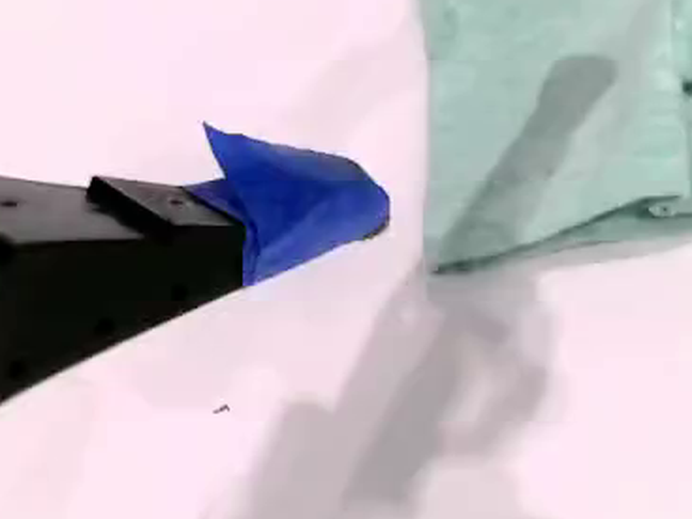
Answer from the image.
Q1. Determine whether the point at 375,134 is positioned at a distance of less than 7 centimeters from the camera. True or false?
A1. False.

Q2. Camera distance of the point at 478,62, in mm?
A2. Approx. 163 millimeters.

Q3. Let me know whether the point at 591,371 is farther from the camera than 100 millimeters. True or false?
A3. True.

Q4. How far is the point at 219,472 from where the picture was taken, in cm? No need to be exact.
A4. Approx. 20 centimeters.

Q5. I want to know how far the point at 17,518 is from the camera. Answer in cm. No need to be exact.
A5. Approx. 25 centimeters.

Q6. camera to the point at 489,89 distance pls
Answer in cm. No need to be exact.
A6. Approx. 16 centimeters.

